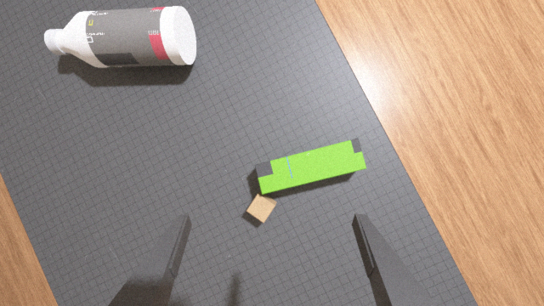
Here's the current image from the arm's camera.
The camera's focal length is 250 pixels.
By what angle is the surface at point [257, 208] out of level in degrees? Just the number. 0
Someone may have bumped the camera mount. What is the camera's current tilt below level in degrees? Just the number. 84
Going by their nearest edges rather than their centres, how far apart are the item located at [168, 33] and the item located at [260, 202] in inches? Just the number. 7
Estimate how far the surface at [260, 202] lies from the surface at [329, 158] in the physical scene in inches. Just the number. 4
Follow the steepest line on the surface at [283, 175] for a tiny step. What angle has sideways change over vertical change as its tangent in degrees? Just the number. 90
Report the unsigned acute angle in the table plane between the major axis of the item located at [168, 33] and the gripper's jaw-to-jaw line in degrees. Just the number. 0
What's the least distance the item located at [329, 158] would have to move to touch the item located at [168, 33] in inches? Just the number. 6
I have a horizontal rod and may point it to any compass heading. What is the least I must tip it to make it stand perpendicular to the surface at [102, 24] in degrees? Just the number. 85
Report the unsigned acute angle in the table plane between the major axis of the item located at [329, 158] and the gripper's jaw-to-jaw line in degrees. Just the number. 14
